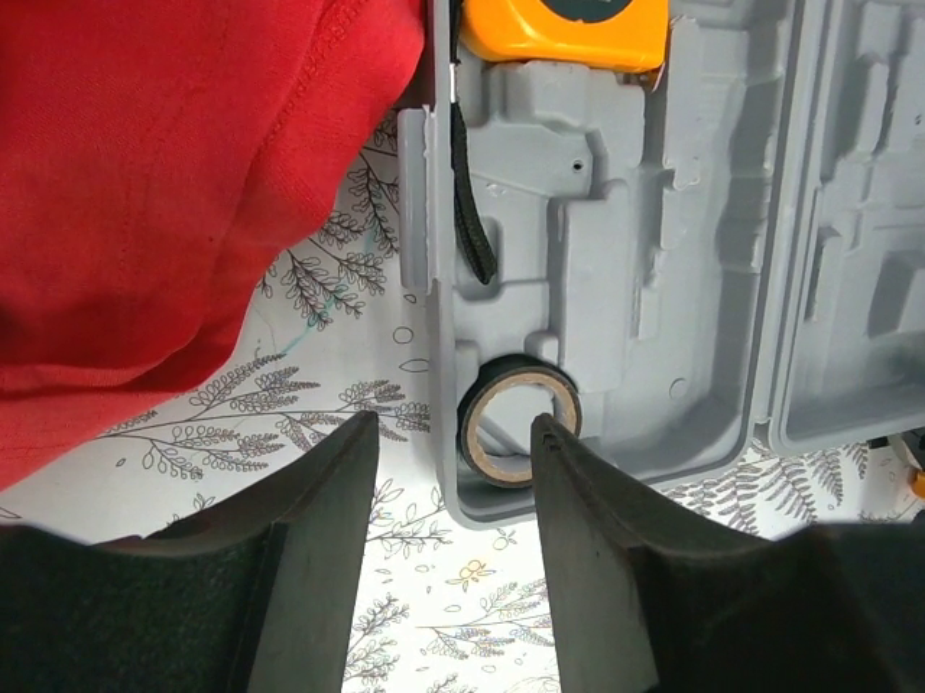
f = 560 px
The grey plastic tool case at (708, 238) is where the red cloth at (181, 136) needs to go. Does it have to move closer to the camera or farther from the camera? farther
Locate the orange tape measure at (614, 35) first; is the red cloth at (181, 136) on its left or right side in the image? left
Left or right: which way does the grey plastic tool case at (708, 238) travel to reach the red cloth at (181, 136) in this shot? left
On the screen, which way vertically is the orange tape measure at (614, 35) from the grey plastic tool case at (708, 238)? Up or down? up
